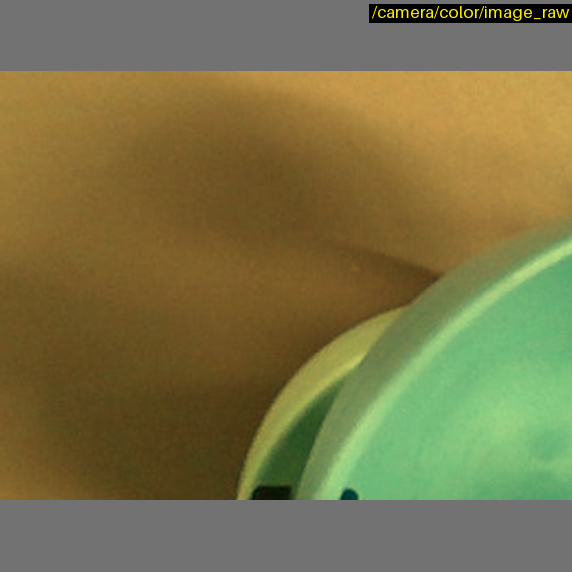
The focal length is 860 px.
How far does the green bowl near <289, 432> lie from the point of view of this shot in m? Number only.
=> 0.212
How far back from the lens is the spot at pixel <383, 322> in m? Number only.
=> 0.235
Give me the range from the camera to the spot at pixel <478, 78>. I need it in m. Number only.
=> 0.246
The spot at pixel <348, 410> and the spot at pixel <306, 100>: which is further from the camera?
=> spot at pixel <306, 100>
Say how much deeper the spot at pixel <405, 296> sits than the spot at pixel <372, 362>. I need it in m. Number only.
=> 0.128
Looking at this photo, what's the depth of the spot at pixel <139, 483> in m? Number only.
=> 0.278
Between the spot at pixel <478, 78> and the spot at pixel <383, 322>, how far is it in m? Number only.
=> 0.078
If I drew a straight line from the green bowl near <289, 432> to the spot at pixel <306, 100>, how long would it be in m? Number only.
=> 0.094
